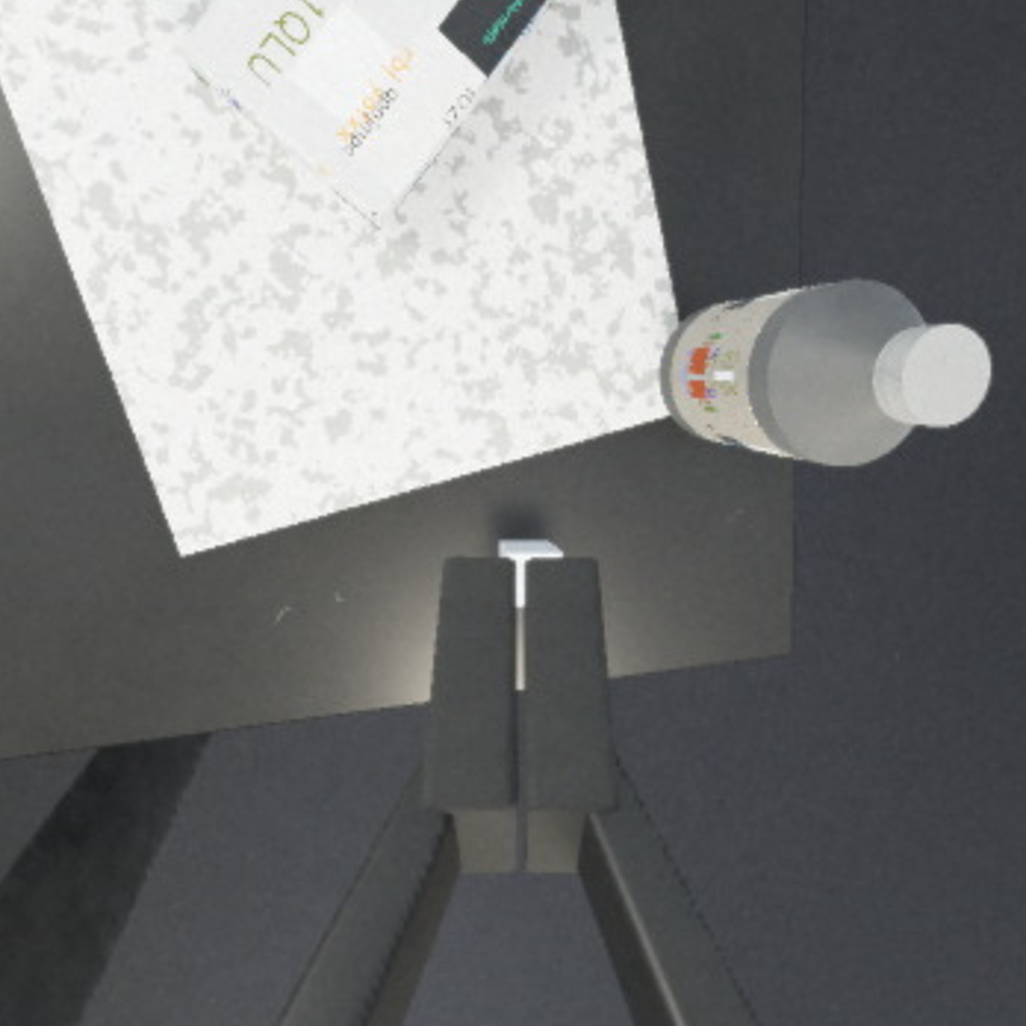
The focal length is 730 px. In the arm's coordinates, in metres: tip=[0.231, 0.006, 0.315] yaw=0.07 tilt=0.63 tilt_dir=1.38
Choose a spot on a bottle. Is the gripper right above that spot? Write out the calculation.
Bottle: pixel (821, 372)
Where the gripper would land if lowered straight down: (424, 444)
Error right in the picture ≈ 0.124 m
Error up in the picture ≈ 0.033 m
Picture right, in the arm's axes = (cos(yaw), sin(yaw)) = (cos(0.07), sin(0.07)) = (0.998, 0.070)
Picture up, in the arm's axes = (-sin(yaw), cos(yaw)) = (-0.070, 0.998)
Move = error right · picture right + error up · picture up = 0.124 · (0.998, 0.070) + 0.033 · (-0.070, 0.998) = (0.121, 0.042) m
Goal = tip + move = (0.231, 0.006) + (0.121, 0.042) = (0.352, 0.048) m
Length of the move = √(0.121² + 0.042²) = 0.128 m
Lined up (within 0.02 m)? 0.128 ≥ 0.02, so no
